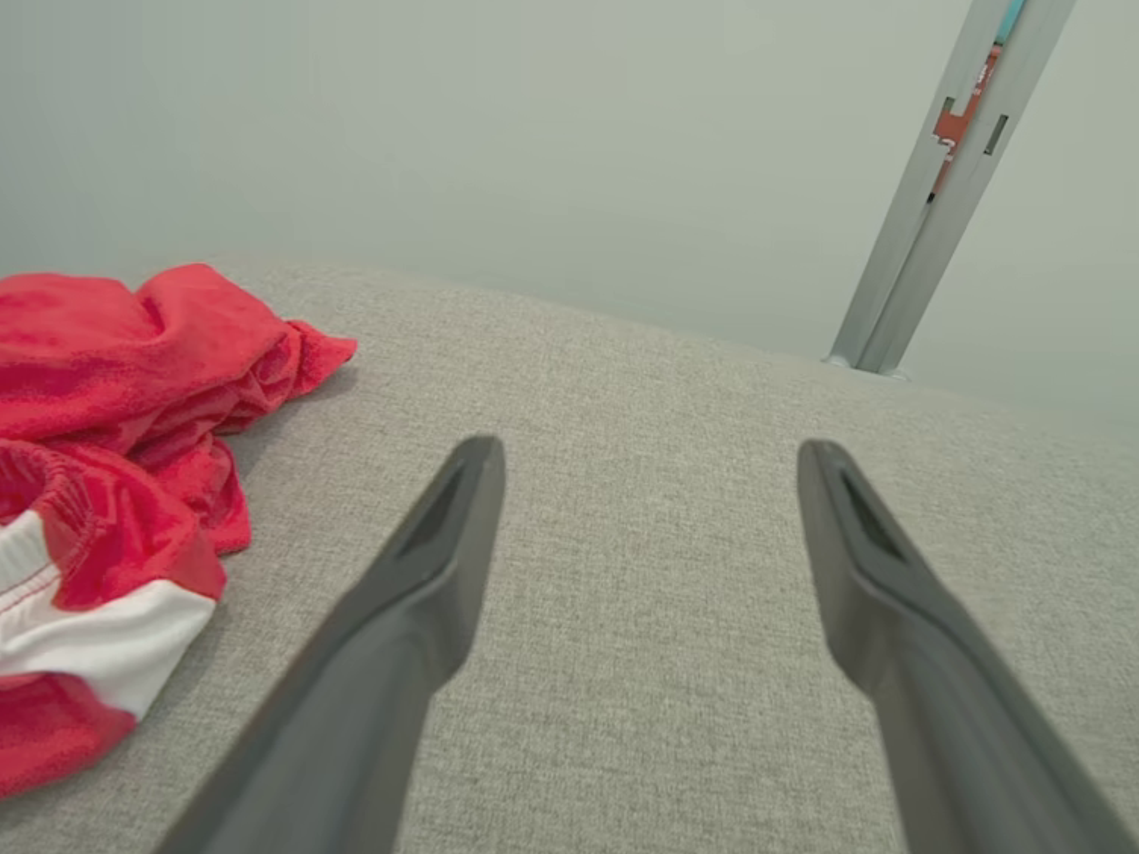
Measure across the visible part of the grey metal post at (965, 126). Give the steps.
Physical size ≈ 7.7 cm
Edge pixels: (931, 111), (1008, 145)
Apparent size = √((1008 - 931)² + (145 - 111)²) = 84 px
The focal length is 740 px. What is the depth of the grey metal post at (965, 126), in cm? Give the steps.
Distance from the camera = focal length × physical size / apparent size = 740 × 7.7 / 84 = 67.8 cm
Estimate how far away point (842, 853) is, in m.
0.193
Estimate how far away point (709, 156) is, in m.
0.665
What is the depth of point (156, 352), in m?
0.207
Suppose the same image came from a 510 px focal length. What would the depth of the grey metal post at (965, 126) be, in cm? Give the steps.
Distance from the camera = focal length × physical size / apparent size = 510 × 7.7 / 84 = 46.8 cm
